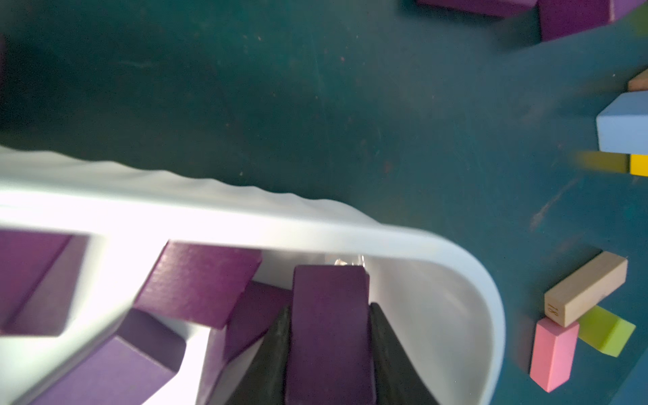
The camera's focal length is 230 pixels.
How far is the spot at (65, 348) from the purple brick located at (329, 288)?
11 centimeters
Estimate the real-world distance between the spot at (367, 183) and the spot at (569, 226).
19 centimeters
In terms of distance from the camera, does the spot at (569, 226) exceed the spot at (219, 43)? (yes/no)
yes
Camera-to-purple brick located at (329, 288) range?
8 centimeters
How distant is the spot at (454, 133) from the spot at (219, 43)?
12 centimeters
